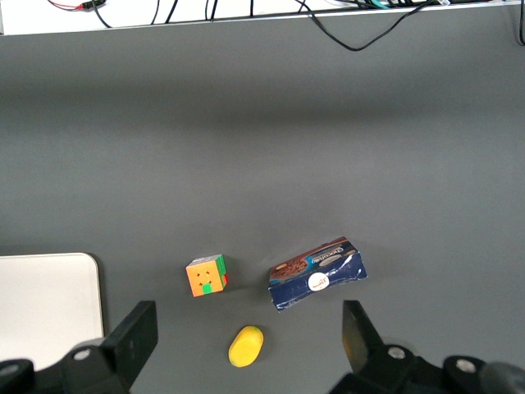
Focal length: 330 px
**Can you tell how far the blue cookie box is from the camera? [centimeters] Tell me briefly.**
Somewhere near 51.7cm.

